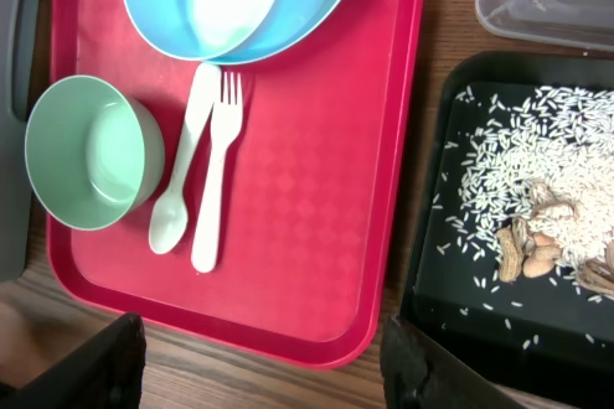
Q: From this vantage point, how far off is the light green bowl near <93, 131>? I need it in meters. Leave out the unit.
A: 0.356
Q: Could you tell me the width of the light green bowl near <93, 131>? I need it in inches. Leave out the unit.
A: 4.6
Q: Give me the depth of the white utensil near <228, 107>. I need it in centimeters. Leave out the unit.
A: 30.5
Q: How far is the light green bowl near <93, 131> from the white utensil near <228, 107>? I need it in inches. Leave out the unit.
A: 5.3
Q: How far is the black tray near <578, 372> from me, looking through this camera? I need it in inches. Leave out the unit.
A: 9.6
